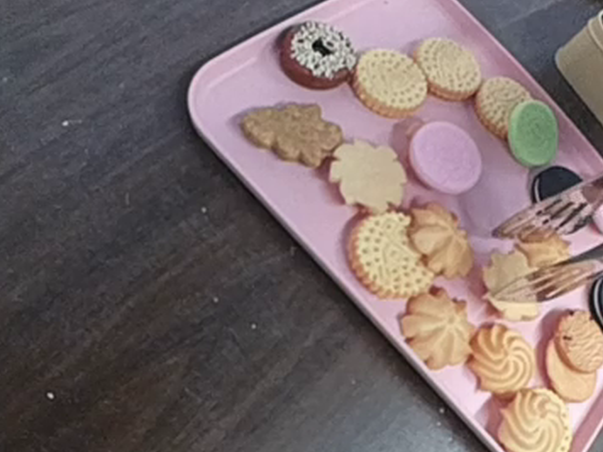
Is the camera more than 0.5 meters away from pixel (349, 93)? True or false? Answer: False
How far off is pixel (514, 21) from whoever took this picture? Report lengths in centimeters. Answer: 42.1 centimeters
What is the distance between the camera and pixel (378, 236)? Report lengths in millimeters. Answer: 293 millimeters
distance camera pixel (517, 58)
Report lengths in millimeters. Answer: 403 millimeters
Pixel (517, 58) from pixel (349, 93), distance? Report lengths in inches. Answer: 6.2 inches
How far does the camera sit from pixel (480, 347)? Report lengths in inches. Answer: 11.4 inches
